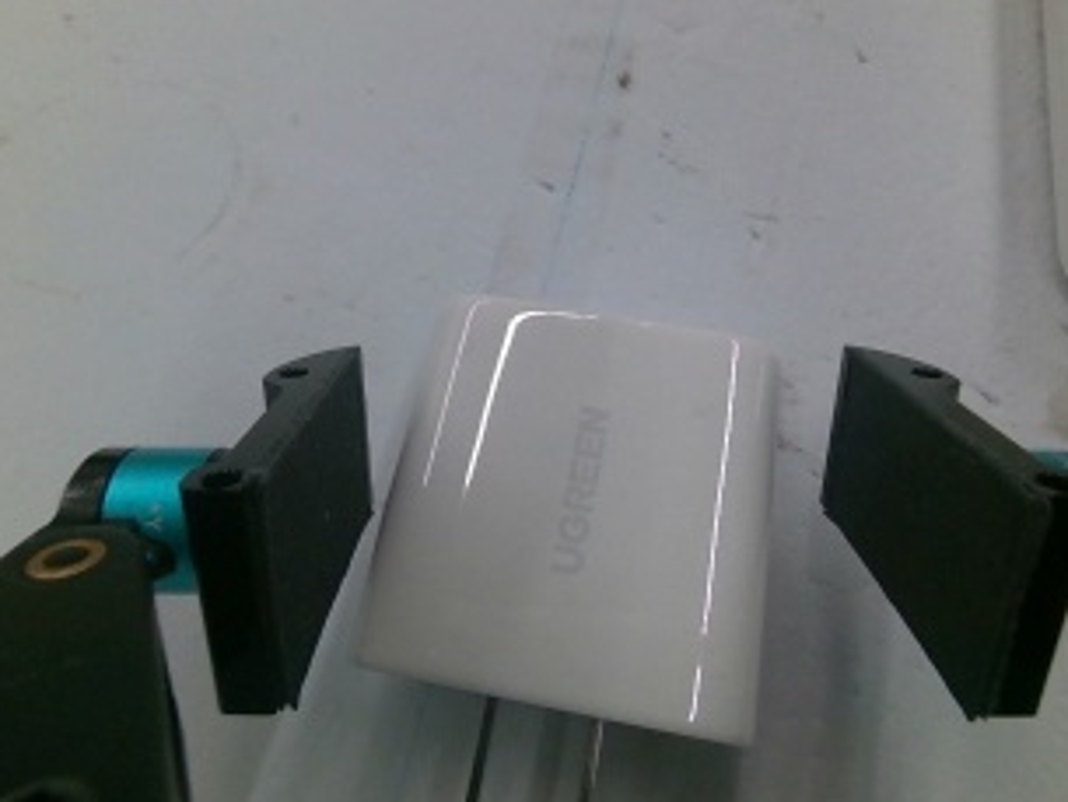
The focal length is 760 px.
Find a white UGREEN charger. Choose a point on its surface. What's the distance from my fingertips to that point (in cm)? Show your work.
Where the fingertips would meet: pixel (597, 442), depth: about 11.4 cm
White UGREEN charger: pixel (565, 586), depth: about 8.6 cm
Forward = object depth - fingertip depth = 8.6 - 11.4 = -2.8 cm
Right of the fingertips: about -0.6 cm
Down from the fingertips: about 1.5 cm
Straight-line distance = sqrt(forward^2 + right^2 + down^2) = sqrt((-2.8)^2 + (-0.6)^2 + 1.5^2) = 3.2 cm
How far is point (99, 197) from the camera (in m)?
0.142
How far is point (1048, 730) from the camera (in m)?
0.104
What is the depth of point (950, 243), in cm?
13.5
